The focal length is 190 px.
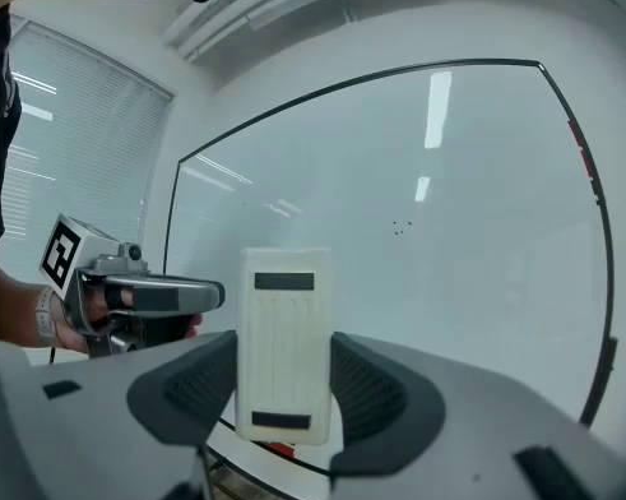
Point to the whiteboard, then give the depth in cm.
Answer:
(434, 220), 31.0 cm

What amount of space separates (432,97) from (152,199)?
1.300 metres

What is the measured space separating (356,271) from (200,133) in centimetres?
140.9

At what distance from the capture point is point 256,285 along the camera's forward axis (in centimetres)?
9.7

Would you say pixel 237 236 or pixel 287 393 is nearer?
pixel 287 393

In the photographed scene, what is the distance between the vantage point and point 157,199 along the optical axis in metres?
0.879

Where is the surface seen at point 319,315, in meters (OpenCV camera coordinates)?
(0.004, 0.034, 0.098)

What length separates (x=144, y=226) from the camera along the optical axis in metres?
0.833

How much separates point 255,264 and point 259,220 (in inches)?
15.02

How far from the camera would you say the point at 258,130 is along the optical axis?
0.493 metres

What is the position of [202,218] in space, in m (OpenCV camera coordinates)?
(-0.361, -0.101, 0.558)

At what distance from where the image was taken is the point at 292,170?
0.430 meters

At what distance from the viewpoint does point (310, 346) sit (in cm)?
9.5

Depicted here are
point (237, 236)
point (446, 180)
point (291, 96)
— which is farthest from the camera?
point (291, 96)

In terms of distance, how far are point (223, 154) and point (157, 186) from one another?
69.8 cm

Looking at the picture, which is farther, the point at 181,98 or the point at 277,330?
the point at 181,98

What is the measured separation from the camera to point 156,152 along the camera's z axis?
0.842 m

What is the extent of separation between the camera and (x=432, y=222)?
31.0cm
